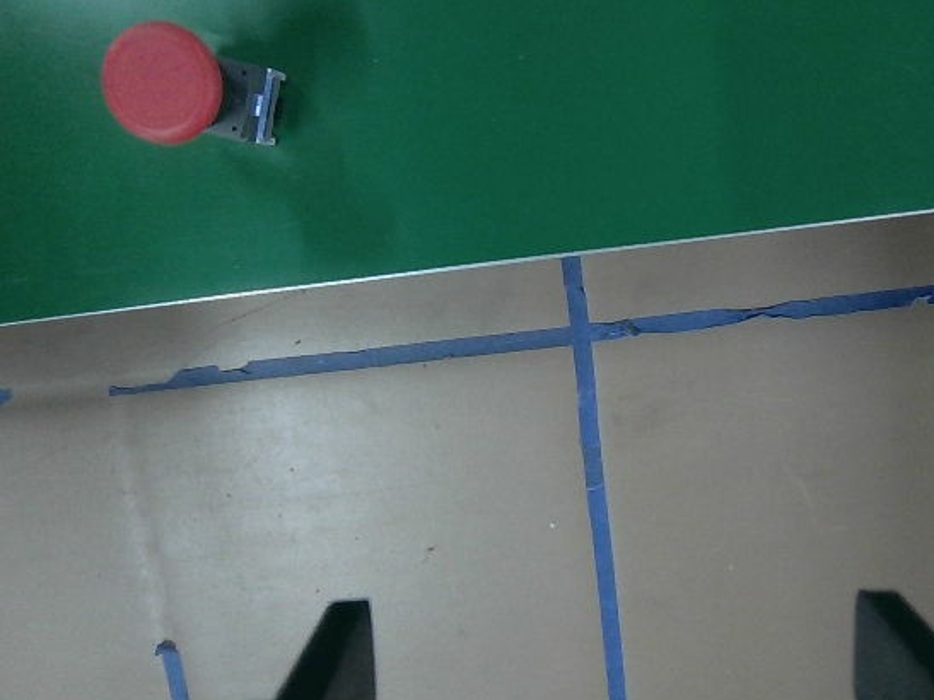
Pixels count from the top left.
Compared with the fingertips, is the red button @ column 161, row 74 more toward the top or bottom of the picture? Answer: The red button @ column 161, row 74 is nearer the top of the picture than the fingertips.
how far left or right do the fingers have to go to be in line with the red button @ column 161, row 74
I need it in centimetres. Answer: Roughly 14.5 centimetres to the left.
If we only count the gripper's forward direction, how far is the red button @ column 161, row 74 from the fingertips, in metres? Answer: 0.125 metres ahead.
